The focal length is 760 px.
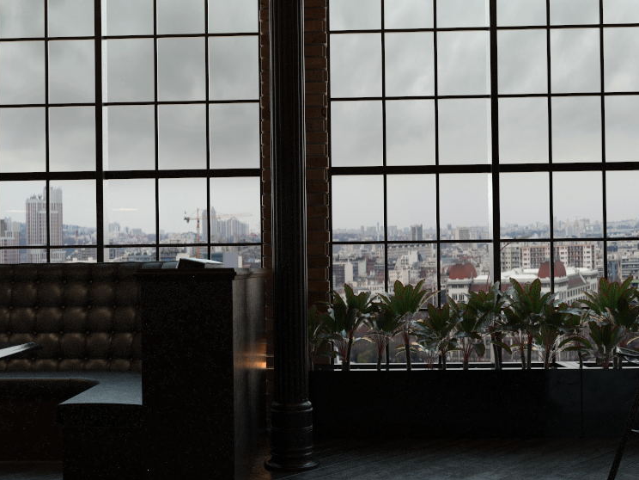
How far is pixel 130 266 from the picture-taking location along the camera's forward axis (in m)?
5.12

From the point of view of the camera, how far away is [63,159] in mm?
5747

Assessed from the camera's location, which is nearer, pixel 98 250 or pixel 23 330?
pixel 23 330

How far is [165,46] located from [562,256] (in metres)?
3.36

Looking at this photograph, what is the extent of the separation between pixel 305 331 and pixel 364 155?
71.4 inches

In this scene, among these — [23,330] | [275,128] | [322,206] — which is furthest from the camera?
[322,206]

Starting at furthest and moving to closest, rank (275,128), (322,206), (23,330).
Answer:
(322,206) → (23,330) → (275,128)

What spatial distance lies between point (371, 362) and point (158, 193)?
6.68 feet

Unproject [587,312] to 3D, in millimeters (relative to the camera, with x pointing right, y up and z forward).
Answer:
(1835, -499, 5270)

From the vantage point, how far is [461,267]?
5.69 meters

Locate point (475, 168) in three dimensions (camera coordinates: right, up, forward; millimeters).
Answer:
(1155, 531, 5704)

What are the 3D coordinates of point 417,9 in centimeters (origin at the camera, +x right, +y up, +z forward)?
(73, 172, 577)

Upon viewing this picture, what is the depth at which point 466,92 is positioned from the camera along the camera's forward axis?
574 cm

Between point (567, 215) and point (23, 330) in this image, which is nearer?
point (23, 330)

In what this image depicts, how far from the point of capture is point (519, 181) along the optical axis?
572 centimetres

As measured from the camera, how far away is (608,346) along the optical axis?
5.07 m

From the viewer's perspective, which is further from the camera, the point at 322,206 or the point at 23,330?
the point at 322,206

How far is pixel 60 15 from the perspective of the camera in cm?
579

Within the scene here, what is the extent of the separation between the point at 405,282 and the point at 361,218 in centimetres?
58

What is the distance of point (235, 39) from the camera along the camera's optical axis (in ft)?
18.9

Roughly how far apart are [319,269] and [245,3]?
209 cm

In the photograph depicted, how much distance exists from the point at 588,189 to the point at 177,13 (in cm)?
335

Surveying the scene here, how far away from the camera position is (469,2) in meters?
5.77
